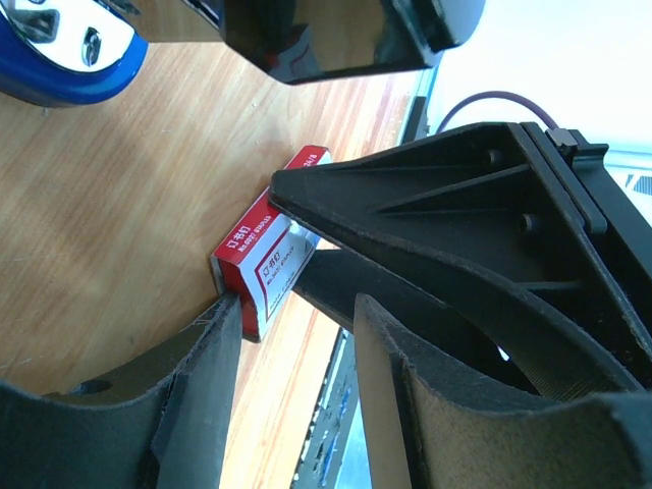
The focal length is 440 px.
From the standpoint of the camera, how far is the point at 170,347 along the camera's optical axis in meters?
0.09

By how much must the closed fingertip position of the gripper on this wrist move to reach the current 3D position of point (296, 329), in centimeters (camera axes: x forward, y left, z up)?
(7.4, 0.5, -2.4)

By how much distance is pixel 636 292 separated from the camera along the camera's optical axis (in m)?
0.11

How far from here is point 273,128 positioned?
0.16 meters

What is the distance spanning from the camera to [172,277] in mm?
118

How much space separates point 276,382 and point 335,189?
109 millimetres

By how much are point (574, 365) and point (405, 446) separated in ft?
0.14

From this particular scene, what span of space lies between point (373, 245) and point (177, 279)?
57 mm

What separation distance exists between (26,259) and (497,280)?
0.331 ft

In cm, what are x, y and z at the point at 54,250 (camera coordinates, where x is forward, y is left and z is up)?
(8.1, 5.2, -0.1)

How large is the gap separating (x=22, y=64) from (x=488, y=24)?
2.038 ft

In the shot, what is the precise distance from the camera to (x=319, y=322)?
0.26m

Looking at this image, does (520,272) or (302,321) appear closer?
(520,272)

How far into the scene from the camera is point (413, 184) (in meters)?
0.15

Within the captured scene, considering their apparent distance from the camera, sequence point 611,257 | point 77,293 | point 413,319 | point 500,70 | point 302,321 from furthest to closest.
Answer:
point 500,70 → point 302,321 → point 413,319 → point 611,257 → point 77,293

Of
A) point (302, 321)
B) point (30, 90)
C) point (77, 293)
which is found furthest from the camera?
point (302, 321)

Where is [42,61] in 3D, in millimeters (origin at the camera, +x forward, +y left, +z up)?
(65, 44, 28)

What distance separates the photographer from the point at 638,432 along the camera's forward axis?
0.109ft

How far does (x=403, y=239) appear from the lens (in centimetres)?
12.5

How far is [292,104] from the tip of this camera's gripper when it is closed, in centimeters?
7.7

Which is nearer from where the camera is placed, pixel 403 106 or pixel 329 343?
pixel 329 343

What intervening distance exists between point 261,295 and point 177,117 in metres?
0.06

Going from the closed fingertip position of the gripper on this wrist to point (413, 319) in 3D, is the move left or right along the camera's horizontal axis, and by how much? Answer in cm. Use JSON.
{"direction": "right", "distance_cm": 4.3}

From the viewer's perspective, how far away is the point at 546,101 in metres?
0.62

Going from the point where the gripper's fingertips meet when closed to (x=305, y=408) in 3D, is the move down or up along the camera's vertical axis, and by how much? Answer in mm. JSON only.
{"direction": "down", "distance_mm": 80}

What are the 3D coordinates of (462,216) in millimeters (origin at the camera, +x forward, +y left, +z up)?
(137, -41, 9)

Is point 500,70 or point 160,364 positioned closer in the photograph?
point 160,364
